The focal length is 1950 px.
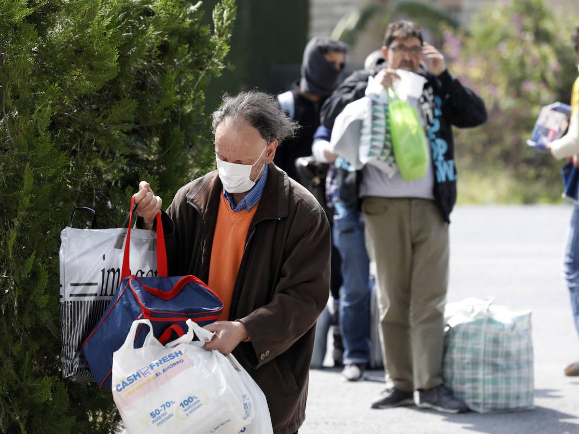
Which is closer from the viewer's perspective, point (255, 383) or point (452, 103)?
point (255, 383)

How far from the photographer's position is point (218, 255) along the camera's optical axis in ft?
21.4

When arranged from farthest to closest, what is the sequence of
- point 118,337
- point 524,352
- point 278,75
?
point 278,75, point 524,352, point 118,337

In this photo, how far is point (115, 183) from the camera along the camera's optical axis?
7479mm

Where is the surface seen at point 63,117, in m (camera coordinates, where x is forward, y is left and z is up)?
(6.74, 0.78, 0.34)

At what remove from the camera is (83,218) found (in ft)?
23.7

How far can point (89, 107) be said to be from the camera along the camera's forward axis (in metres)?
6.99

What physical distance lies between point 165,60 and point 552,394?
188 inches

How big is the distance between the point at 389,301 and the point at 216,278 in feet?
14.5

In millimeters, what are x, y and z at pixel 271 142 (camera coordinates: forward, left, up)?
(6493, 60, 250)

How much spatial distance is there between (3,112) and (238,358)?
1.09 m

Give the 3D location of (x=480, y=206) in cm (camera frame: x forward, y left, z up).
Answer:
(3753, -368, 21)

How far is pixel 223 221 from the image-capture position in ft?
21.6

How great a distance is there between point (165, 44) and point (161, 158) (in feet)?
1.50

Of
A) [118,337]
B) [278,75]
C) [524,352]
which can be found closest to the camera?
[118,337]

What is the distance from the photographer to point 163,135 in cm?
760

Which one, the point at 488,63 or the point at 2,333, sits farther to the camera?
the point at 488,63

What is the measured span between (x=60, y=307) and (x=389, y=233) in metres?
4.59

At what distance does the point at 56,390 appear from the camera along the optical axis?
6.53 metres

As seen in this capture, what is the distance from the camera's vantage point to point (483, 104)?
11.1 metres

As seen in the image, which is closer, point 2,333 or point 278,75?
point 2,333

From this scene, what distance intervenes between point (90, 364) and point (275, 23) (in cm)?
3164

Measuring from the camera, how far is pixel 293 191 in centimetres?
660
